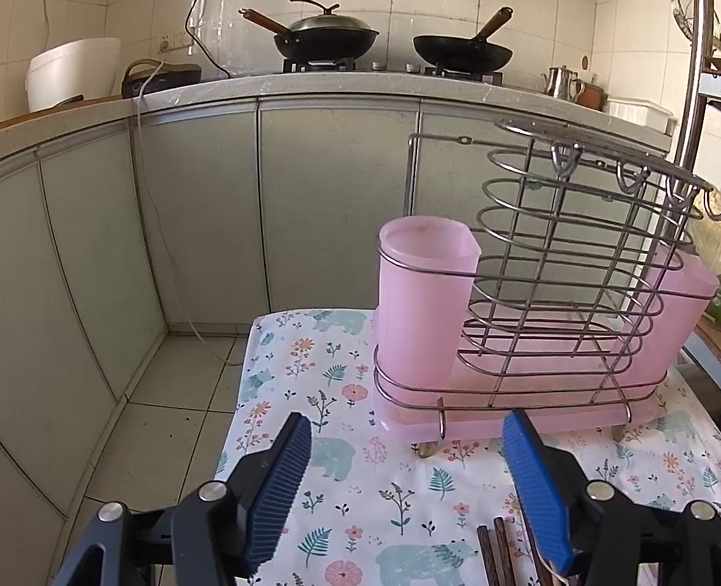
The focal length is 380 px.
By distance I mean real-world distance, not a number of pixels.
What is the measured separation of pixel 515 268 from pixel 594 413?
82.0 cm

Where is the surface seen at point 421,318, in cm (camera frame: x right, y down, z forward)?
(3.8, 1.6, 23.5)

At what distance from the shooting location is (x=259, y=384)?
1.157ft

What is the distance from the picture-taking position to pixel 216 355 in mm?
1081

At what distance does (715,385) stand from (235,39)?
1702 mm

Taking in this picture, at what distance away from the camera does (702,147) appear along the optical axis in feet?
2.103

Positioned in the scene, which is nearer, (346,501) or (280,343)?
(346,501)

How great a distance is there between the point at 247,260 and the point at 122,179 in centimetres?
43.9

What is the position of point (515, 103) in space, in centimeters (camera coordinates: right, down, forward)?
(36.7, -48.0, 79.1)

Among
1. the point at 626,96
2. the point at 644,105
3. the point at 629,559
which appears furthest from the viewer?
the point at 626,96

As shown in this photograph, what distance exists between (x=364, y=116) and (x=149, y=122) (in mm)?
578

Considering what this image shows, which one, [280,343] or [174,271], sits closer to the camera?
[280,343]

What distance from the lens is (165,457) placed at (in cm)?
76.2

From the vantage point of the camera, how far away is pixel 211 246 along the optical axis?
101.4 cm

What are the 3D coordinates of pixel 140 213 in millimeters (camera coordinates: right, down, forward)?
(-640, -235, 938)

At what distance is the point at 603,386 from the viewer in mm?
272

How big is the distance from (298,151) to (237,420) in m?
0.734

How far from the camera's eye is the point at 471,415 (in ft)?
0.914

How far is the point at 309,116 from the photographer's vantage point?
2.744ft

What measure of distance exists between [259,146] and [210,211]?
0.746ft

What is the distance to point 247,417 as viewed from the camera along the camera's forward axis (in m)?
0.313

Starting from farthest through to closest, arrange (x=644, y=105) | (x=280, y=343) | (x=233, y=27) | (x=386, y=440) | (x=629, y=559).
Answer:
(x=233, y=27) > (x=644, y=105) > (x=280, y=343) > (x=386, y=440) > (x=629, y=559)
